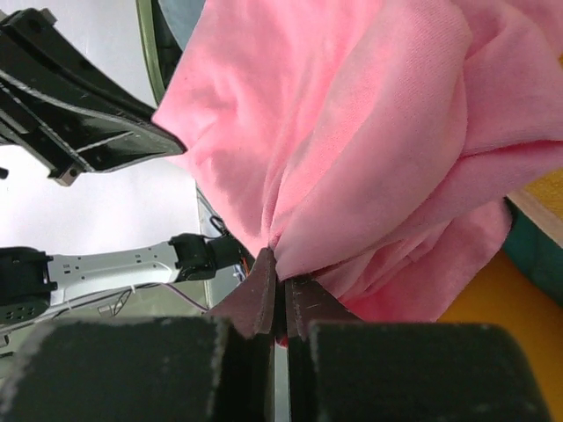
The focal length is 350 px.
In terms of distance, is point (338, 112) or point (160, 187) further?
point (160, 187)

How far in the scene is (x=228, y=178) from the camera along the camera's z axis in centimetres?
19.0

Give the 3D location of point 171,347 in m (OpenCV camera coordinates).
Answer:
(-0.011, 0.013, 0.032)

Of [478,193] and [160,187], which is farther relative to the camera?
[160,187]

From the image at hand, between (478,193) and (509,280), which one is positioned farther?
(509,280)

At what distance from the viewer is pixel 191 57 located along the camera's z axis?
215 mm

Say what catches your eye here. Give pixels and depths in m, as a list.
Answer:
- pink cloth (369, 133): 0.107 m

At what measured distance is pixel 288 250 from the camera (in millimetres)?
113

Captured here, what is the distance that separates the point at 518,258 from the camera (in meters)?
0.162

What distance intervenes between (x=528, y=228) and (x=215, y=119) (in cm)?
17.3

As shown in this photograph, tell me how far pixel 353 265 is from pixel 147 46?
2.007 feet

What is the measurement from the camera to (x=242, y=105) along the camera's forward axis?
19.9 cm

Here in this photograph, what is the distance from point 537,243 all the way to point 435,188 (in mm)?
69

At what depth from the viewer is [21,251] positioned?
0.494 meters

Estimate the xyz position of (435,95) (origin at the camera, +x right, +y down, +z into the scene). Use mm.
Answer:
(45, -34, 102)

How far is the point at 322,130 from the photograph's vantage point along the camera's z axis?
0.125 meters

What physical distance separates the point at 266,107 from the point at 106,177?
766 mm

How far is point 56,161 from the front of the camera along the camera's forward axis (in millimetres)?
243
